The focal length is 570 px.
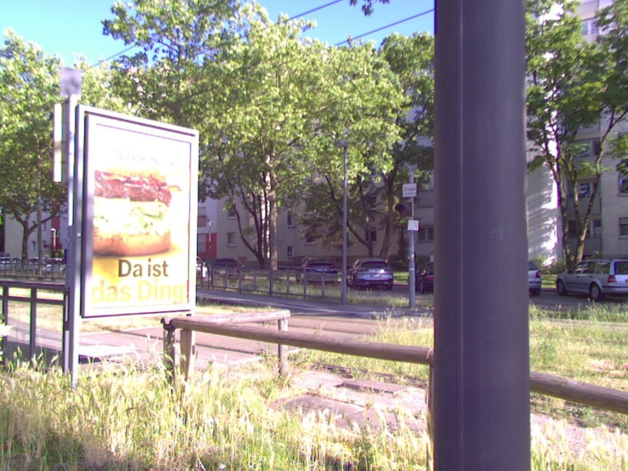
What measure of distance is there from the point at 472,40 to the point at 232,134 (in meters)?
25.6

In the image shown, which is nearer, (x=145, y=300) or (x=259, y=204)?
(x=145, y=300)

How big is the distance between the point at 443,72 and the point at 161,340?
8265 mm

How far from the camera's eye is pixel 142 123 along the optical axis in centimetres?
583

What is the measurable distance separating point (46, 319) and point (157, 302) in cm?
788

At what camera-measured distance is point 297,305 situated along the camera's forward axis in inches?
638

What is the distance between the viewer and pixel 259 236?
1753 inches

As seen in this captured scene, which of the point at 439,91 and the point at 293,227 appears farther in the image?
the point at 293,227

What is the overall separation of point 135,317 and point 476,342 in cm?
531

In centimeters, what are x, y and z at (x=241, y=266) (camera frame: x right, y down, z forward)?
(-247, 103, 1920)

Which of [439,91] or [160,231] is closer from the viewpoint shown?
[439,91]

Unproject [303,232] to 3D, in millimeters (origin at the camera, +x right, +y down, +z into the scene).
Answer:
(-1076, -204, 53311)

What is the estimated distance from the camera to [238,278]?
19152mm

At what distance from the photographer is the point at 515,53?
198 cm

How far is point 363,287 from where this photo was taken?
87.6 feet

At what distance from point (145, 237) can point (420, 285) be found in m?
20.5

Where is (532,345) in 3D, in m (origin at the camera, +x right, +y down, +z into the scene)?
(3.28, 1.62, 8.93)

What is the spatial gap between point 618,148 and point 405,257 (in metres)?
17.0

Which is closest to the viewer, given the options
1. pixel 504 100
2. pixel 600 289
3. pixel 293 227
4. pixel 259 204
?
pixel 504 100

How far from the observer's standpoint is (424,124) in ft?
114

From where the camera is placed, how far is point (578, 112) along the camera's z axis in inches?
1182

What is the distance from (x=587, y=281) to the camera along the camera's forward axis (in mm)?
21626

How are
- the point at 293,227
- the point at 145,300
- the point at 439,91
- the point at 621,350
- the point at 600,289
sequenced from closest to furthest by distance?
the point at 439,91, the point at 145,300, the point at 621,350, the point at 600,289, the point at 293,227
